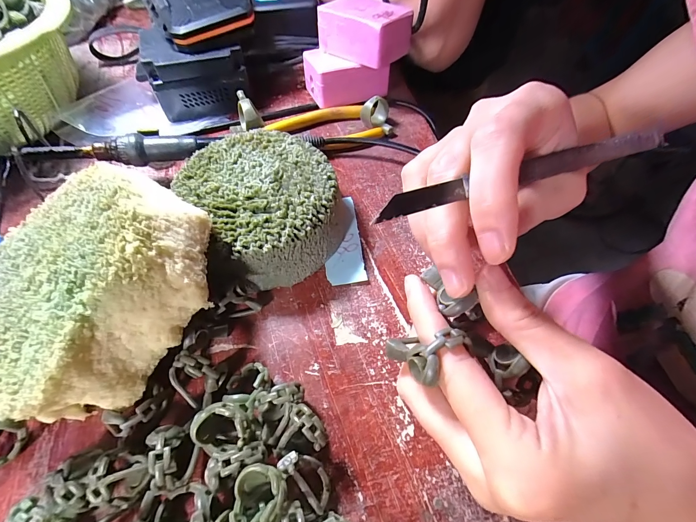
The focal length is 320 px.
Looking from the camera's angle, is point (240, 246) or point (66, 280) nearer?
point (66, 280)

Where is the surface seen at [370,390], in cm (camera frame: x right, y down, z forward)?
(1.2, 7.2, 17.6)

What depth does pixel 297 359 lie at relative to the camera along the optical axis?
184 mm

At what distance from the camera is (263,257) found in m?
0.180

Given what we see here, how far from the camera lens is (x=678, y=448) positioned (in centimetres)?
10.0

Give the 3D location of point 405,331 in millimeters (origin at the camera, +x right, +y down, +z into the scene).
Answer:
(35, 43, 193)

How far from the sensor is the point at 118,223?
0.447ft

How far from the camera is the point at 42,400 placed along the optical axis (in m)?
0.124

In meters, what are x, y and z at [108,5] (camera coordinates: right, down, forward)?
(-0.284, -0.304, 0.376)

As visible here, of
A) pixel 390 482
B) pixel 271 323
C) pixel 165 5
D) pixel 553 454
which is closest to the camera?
pixel 553 454

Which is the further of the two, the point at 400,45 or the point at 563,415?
the point at 400,45

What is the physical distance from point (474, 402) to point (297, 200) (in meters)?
0.137

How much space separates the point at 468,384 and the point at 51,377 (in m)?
0.160

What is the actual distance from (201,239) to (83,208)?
0.051 m

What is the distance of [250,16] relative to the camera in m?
0.258

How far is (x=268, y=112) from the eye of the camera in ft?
0.976

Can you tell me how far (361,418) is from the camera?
0.169 metres

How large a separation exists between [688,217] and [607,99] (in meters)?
0.146

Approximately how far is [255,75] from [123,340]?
249mm

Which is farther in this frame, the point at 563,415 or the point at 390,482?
the point at 390,482

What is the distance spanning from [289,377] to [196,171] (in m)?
0.139

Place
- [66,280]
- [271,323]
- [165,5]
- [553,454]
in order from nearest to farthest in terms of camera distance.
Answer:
1. [553,454]
2. [66,280]
3. [271,323]
4. [165,5]

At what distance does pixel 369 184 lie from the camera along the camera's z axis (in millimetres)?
255
